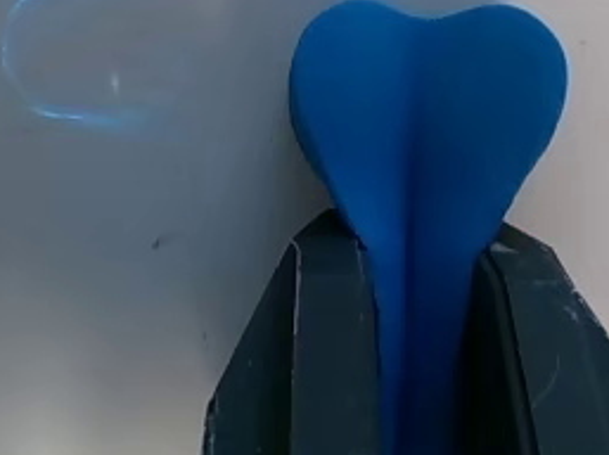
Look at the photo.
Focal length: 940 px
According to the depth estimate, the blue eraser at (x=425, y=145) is 4.3 inches from the camera.
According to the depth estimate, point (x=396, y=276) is 4.4 inches from the camera.
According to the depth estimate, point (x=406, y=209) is 4.4 inches from the camera.
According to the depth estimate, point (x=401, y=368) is 4.4 inches from the camera.
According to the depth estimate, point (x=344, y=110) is 4.3 inches from the camera.
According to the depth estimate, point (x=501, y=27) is 4.3 inches from the camera.
